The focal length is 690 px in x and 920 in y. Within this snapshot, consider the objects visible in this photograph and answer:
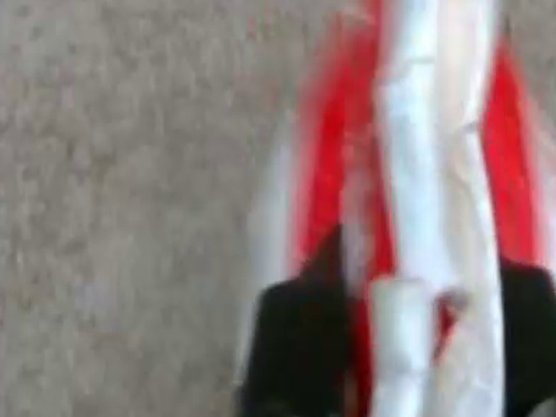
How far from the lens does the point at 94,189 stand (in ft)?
0.611

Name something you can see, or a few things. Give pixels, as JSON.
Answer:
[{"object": "wrapper", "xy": [415, 46]}]

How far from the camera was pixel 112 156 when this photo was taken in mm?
190

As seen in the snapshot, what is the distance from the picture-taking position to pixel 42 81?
0.202 metres

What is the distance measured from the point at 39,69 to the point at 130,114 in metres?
0.030

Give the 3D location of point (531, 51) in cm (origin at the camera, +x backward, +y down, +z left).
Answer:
(-19.6, -3.5, -7.5)

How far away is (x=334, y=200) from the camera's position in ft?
0.428

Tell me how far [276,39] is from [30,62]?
0.071 metres

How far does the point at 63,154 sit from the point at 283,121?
59 mm

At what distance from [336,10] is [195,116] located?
49 millimetres

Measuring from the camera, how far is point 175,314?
170mm

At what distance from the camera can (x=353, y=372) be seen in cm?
10.5

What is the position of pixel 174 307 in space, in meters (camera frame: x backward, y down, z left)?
(-0.171, 0.018, 0.025)

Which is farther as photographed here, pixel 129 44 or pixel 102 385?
pixel 129 44

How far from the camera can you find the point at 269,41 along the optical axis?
0.666 feet

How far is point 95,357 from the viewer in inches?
6.59
